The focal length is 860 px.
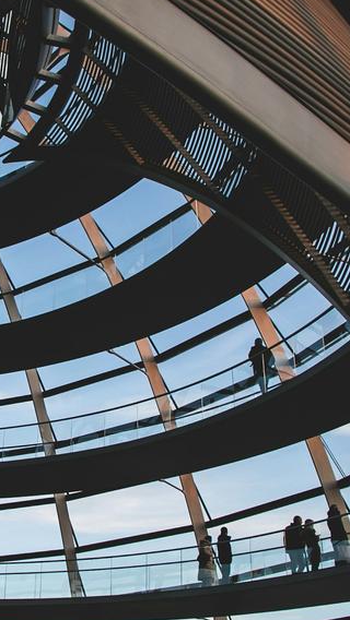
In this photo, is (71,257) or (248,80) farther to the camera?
(71,257)

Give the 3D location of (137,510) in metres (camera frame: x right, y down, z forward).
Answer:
(-1.18, 6.25, 26.81)

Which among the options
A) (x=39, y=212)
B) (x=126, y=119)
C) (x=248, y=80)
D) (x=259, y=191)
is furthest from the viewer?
(x=39, y=212)

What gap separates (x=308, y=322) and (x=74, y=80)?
363 inches

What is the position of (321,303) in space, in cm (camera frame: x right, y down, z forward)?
(372, -15, 2179)

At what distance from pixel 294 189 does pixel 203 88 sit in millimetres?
8027

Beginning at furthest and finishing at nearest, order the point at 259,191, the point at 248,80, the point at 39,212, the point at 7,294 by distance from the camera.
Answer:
the point at 7,294 > the point at 39,212 > the point at 259,191 > the point at 248,80

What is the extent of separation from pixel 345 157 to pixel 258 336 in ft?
54.9

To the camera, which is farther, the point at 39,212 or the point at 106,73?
the point at 39,212

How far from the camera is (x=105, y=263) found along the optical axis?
26414 mm

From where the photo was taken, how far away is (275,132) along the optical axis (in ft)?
21.6

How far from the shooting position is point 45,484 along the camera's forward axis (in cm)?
2587

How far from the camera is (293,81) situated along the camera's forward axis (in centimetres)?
707

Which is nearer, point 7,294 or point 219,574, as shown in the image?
point 219,574

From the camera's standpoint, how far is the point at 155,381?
85.2 ft

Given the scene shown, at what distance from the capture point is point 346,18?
1103 cm

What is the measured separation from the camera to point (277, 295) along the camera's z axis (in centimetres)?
2258

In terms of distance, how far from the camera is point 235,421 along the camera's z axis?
19.6 m

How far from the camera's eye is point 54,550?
27.7 metres

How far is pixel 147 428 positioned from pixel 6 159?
27.9 feet

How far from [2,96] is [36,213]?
590cm

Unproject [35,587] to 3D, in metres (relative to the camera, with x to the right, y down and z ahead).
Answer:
(-3.80, 7.58, 23.48)

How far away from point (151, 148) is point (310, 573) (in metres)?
9.01
